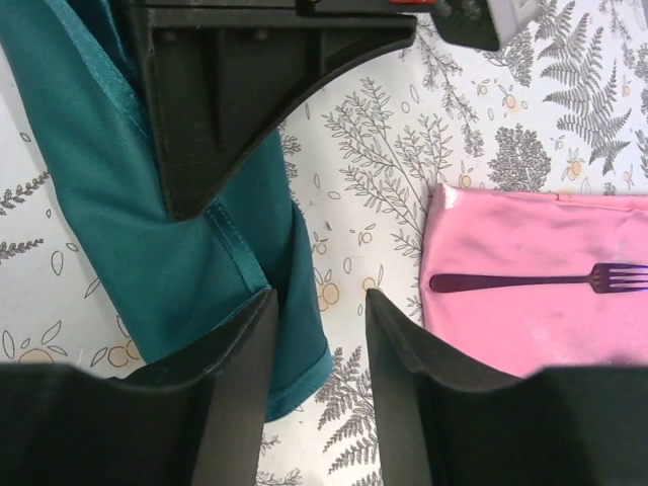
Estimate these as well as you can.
[request] fingertips to the purple fork at (609, 277), forward component along the gripper's pointing direction only in mm?
[reply] 101
[request] The purple fork at (609, 277), left of the hand or right of it?
[reply] right
[request] How far across, left or right, is the cloth at (528, 328) from the jaws in mm? Use signs: + is left.
[reply] -140
[request] Is the gripper going to be short of the cloth at (528, 328) even after moving 95 mm in the direction it points?
[reply] No
